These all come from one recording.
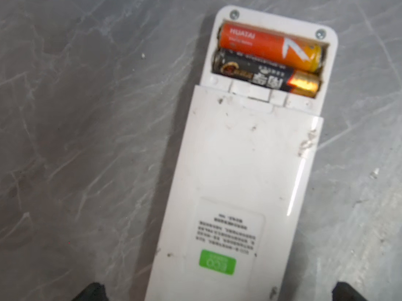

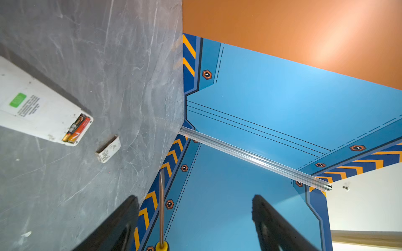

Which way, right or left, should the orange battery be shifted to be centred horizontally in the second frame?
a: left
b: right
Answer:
b
